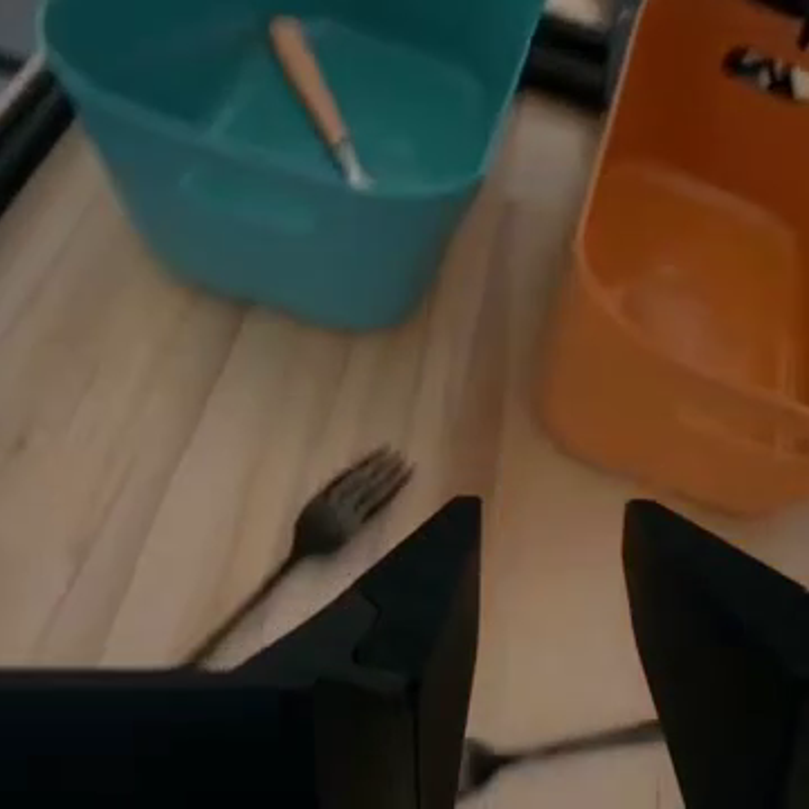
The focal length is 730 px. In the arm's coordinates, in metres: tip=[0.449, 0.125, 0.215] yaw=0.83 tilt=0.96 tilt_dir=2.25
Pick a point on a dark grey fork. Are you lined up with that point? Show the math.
Dark grey fork: at (315, 524)
Going straight down, the gripper lands at: (408, 766)
Gap right in the image ≈ -0.048 m
Gap up in the image ≈ 0.090 m
Image right, in the arm's axes = (cos(yaw), sin(yaw)) = (cos(0.83), sin(0.83)) = (0.675, 0.738)
Image up, in the arm's axes = (-sin(yaw), cos(yaw)) = (-0.738, 0.675)
Move = gap right * image right + gap up * image up = -0.048 * (0.675, 0.738) + 0.090 * (-0.738, 0.675) = (-0.099, 0.025) m
Target = tip + move = (0.449, 0.125) + (-0.099, 0.025) = (0.350, 0.150) m
Distance to move = sqrt((-0.099)^2 + 0.025^2) = 0.102 m
Lined up (within 0.02 m)? 0.102 >= 0.02, so no
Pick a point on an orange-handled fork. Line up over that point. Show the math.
Orange-handled fork: at (315, 100)
Going straight down, the gripper lands at: (408, 766)
Gap right in the image ≈ -0.088 m
Gap up in the image ≈ 0.363 m
Image right, in the arm's axes = (cos(yaw), sin(yaw)) = (cos(0.83), sin(0.83)) = (0.675, 0.738)
Image up, in the arm's axes = (-sin(yaw), cos(yaw)) = (-0.738, 0.675)
Move = gap right * image right + gap up * image up = -0.088 * (0.675, 0.738) + 0.363 * (-0.738, 0.675) = (-0.327, 0.180) m
Target = tip + move = (0.449, 0.125) + (-0.327, 0.180) = (0.122, 0.305) m
Distance to move = sqrt((-0.327)^2 + 0.180^2) = 0.373 m
Lined up before the move (within 0.02 m)? 0.373 >= 0.02, so no
